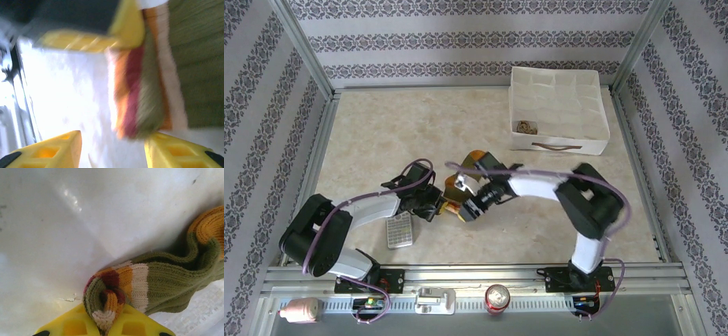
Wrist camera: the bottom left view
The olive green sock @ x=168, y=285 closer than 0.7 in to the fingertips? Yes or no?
no
